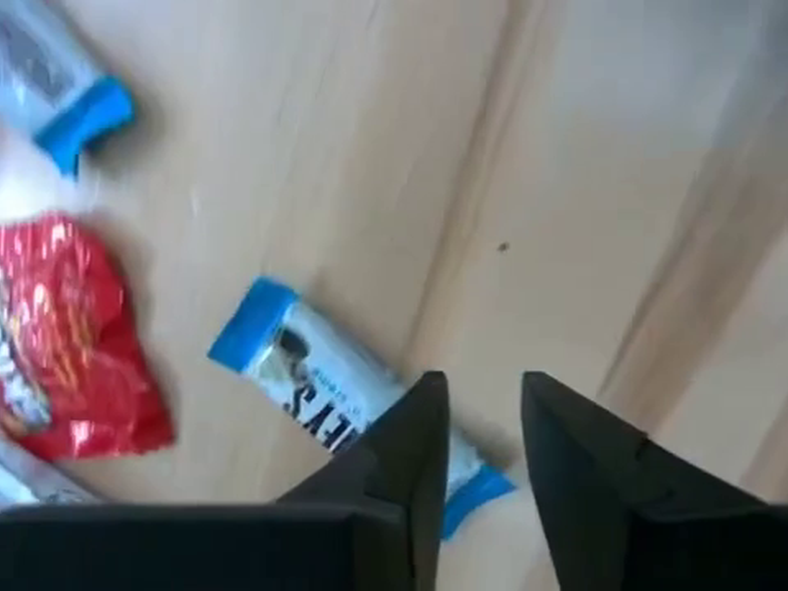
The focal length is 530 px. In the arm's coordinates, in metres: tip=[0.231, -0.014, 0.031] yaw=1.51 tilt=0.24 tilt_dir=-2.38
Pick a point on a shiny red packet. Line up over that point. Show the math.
Shiny red packet: at (36, 289)
Where the gripper would land: (500, 341)
Gap right in the picture ≈ -0.142 m
Gap up in the picture ≈ 0.012 m
Picture right, in the arm's axes = (cos(yaw), sin(yaw)) = (cos(1.51), sin(1.51)) = (0.061, 0.998)
Picture up, in the arm's axes = (-sin(yaw), cos(yaw)) = (-0.998, 0.061)
Move = gap right × picture right + gap up × picture up = -0.142 × (0.061, 0.998) + 0.012 × (-0.998, 0.061) = (-0.021, -0.141) m
Target = tip + move = (0.231, -0.014) + (-0.021, -0.141) = (0.210, -0.155) m
Distance to move = √((-0.021)² + (-0.141)²) = 0.143 m
Already lined up (within 0.02 m)? 0.143 ≥ 0.02, so no
